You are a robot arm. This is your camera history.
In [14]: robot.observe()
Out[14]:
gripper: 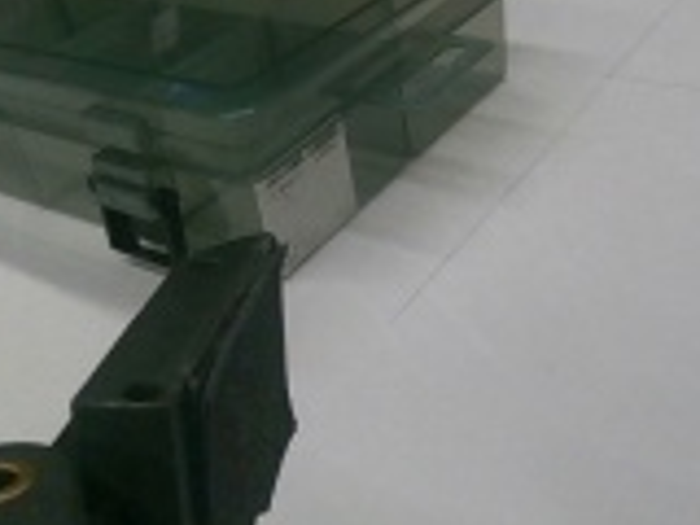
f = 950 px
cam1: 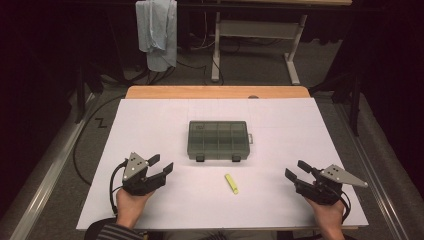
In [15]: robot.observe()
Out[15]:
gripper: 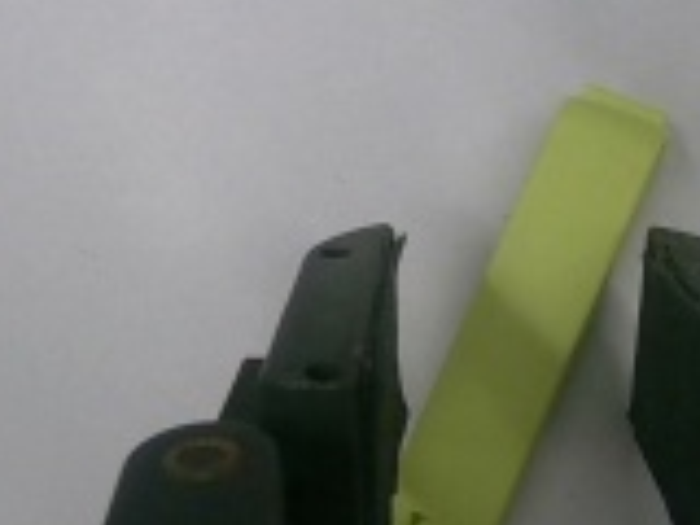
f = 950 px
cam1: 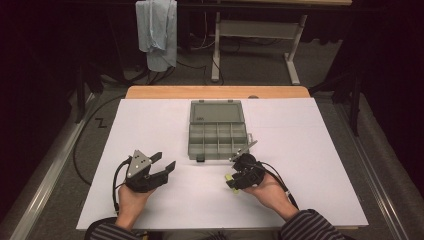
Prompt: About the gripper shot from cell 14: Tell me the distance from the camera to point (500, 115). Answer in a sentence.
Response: The distance between the camera and point (500, 115) comes out to 12.0 inches.

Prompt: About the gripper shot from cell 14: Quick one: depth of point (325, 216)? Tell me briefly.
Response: The z-distance from the camera to point (325, 216) is 10.2 inches.

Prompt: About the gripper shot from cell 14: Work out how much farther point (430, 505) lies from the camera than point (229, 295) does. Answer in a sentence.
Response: The camera's distance to point (430, 505) is greater than its distance to point (229, 295) by 3.6 inches.

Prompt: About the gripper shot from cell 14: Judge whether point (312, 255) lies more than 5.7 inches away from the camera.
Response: yes

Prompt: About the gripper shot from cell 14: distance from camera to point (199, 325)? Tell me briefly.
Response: The range from the camera to point (199, 325) is 3.4 inches.

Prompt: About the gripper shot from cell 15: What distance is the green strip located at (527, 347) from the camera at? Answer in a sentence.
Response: The distance between the camera and the green strip located at (527, 347) comes out to 4.2 inches.

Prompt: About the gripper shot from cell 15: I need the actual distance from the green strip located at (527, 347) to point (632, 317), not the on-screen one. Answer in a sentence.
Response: Measured in 3D, the distance from the green strip located at (527, 347) to point (632, 317) is 0.7 inches.

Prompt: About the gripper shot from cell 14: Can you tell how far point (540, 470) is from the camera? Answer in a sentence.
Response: Relative to the camera, point (540, 470) sits at a depth of 7.2 inches.

